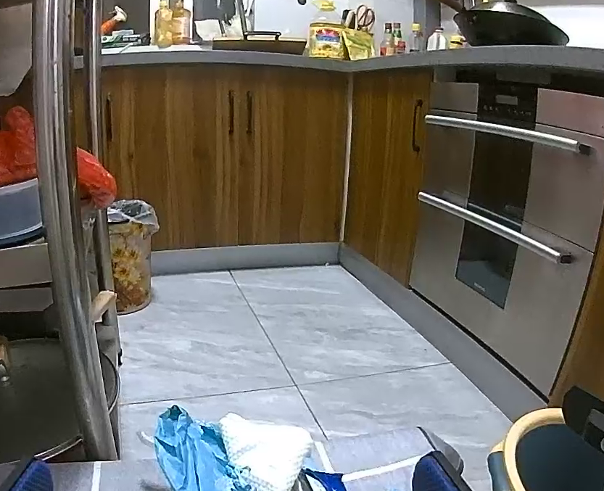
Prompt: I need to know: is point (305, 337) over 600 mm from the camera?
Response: Yes.

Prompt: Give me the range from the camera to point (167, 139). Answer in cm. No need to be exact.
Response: 138 cm.

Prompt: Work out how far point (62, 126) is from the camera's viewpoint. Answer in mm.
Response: 335 mm.

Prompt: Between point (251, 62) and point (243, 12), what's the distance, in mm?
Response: 680 mm.

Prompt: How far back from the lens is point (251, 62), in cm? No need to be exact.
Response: 139 cm.

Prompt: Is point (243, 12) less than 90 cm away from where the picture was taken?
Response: No.

